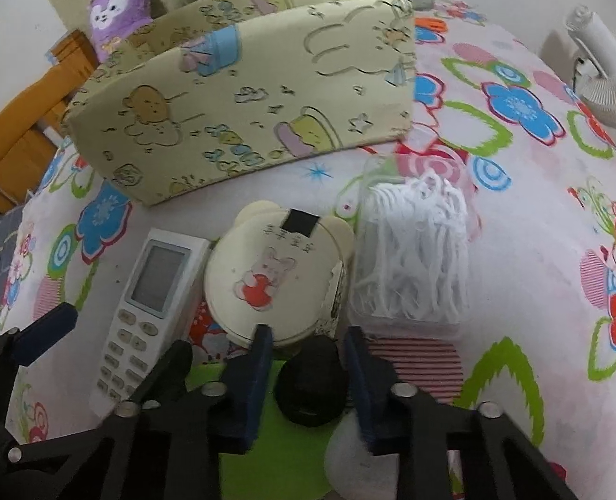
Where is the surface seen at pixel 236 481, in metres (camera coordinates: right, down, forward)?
(-0.033, 0.108, 0.100)

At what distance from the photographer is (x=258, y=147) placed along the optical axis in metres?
0.160

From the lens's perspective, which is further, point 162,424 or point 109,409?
point 109,409

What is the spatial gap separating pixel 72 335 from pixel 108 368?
78 mm

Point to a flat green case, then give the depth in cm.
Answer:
[263,457], 10.4 cm

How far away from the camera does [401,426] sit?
0.200 feet

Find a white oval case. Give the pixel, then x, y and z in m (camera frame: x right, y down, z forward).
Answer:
(348, 462), at (0.015, 0.079, 0.086)

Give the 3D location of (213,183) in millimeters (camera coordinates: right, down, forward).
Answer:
(-64, -46, 186)

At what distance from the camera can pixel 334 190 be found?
6.54 inches

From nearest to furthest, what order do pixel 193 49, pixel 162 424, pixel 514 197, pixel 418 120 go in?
1. pixel 162 424
2. pixel 193 49
3. pixel 514 197
4. pixel 418 120

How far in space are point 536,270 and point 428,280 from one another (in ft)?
0.239

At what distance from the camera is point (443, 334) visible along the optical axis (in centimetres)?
11.9

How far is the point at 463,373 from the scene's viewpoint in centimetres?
11.1

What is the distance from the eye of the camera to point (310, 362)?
110 millimetres

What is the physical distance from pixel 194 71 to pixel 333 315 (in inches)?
5.09

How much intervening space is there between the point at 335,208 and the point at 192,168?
3.57 inches

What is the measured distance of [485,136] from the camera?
167 millimetres

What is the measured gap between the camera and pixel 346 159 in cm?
17.5

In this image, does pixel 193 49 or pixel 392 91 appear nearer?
pixel 193 49
